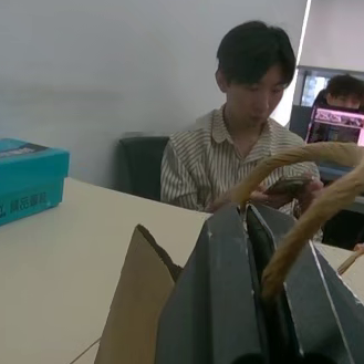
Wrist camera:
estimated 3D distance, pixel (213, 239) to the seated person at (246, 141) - 112.8 centimetres
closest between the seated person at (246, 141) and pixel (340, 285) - Pixel (340, 285)
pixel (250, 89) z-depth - 106.7 centimetres
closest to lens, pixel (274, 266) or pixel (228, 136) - Pixel (274, 266)
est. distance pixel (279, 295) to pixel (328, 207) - 1.6 centimetres
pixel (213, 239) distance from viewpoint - 7.3 centimetres
